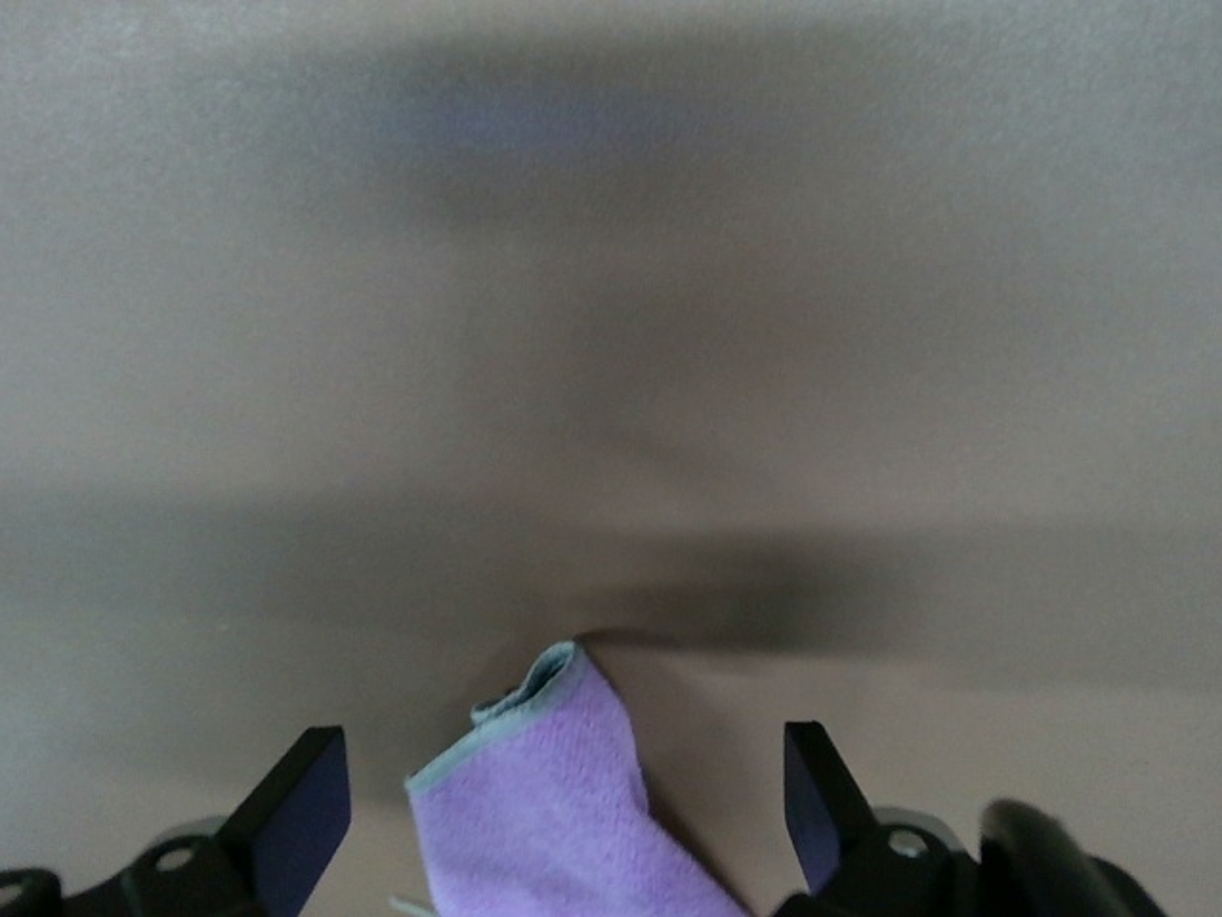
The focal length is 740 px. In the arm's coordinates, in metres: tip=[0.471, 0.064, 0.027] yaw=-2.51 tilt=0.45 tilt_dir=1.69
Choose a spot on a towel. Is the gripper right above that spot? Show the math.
Towel: pixel (537, 826)
Where the gripper would land: (606, 618)
Error right in the picture ≈ -0.015 m
Error up in the picture ≈ -0.058 m
Picture right, in the arm's axes = (cos(yaw), sin(yaw)) = (cos(-2.51), sin(-2.51)) = (-0.807, -0.590)
Picture up, in the arm's axes = (-sin(yaw), cos(yaw)) = (0.590, -0.807)
Move = error right × picture right + error up × picture up = -0.015 × (-0.807, -0.590) + (-0.058) × (0.590, -0.807) = (-0.022, 0.056) m
New position = tip + move = (0.471, 0.064) + (-0.022, 0.056) = (0.449, 0.120) m
Length of the move = √((-0.022)² + 0.056²) = 0.060 m
Lined up (within 0.02 m)? 0.060 ≥ 0.02, so no
